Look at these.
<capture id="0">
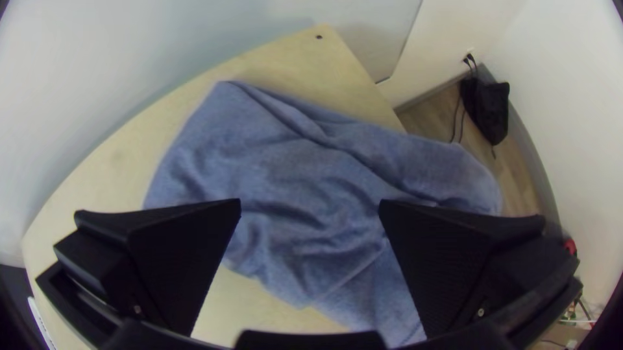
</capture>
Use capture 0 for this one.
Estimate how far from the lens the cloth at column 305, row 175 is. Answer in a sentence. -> Along the camera's viewing axis, the cloth at column 305, row 175 is 178 mm out.
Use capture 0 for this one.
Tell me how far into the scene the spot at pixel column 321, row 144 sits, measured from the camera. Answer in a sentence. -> The camera sees the spot at pixel column 321, row 144 at a depth of 189 mm.
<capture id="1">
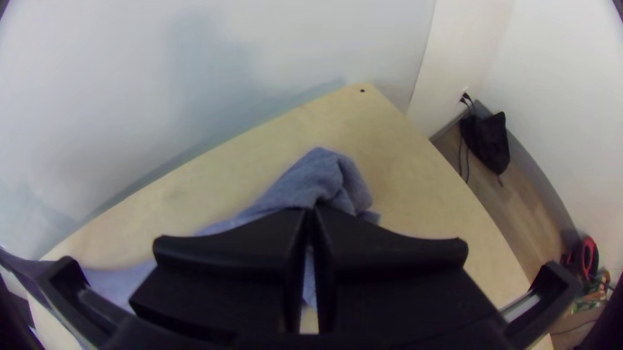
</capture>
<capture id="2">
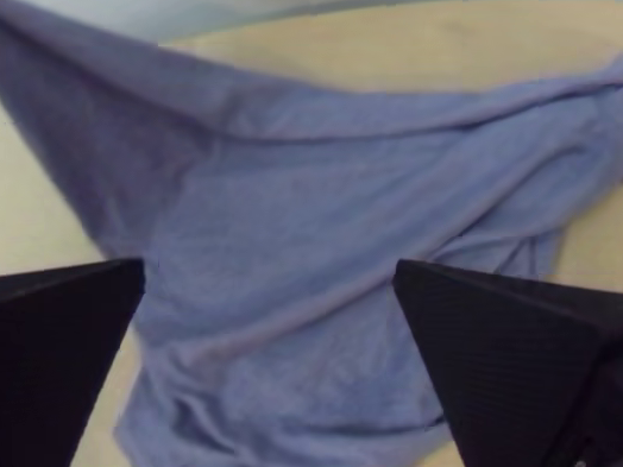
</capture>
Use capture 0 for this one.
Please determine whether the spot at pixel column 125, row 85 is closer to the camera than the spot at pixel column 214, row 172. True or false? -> False
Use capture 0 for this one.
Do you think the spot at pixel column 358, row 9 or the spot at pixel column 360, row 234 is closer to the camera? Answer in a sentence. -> Comparing the spot at pixel column 358, row 9 and the spot at pixel column 360, row 234, the smaller distance from the camera belongs to the spot at pixel column 360, row 234.
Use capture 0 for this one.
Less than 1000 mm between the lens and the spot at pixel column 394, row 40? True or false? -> True
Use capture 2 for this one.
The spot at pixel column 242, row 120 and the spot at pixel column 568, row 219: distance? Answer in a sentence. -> The estimated distance from the spot at pixel column 568, row 219 to the spot at pixel column 242, row 120 is 282 mm.
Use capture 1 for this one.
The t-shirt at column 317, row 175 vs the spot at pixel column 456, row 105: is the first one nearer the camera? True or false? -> True
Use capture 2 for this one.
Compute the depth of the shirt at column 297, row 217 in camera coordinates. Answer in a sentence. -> Measured from the camera, the shirt at column 297, row 217 is 315 mm away.
